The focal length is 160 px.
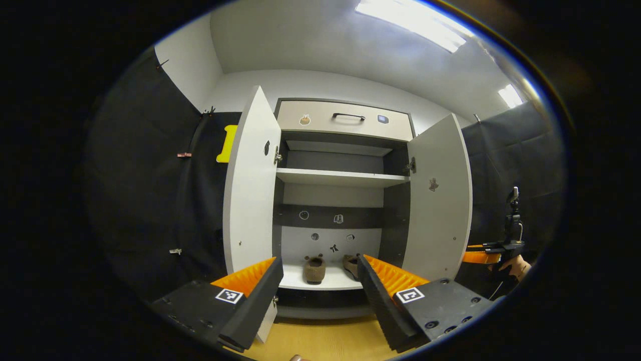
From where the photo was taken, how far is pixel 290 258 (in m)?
0.708

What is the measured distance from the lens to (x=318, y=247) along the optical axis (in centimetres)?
71.9

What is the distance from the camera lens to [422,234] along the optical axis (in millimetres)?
392

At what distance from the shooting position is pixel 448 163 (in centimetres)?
30.0

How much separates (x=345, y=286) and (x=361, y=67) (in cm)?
199.2

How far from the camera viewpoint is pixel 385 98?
1.364m

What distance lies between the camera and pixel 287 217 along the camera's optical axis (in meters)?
0.741

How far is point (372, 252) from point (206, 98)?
1.880 metres

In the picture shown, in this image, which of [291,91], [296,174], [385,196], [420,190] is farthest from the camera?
[291,91]

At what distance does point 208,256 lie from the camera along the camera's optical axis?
0.774 meters

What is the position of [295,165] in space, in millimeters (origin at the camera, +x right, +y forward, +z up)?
(-123, 784, 111)

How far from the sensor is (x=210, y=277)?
2.447 ft

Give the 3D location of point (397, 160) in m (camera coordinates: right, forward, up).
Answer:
(0.326, 0.607, 0.115)

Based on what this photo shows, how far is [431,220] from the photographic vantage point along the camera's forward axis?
35.9 centimetres

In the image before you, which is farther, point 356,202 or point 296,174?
point 356,202

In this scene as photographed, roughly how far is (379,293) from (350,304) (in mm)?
692

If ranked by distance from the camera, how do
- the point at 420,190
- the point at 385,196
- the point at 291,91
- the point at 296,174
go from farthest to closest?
the point at 291,91 → the point at 385,196 → the point at 296,174 → the point at 420,190

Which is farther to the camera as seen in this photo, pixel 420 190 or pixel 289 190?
pixel 289 190

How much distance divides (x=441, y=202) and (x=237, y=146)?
0.481 meters

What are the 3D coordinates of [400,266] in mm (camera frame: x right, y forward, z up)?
(302, 474, -348)

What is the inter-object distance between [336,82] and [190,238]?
196.6cm

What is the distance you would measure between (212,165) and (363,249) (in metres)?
1.063

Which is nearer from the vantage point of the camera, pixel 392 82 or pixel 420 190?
pixel 420 190
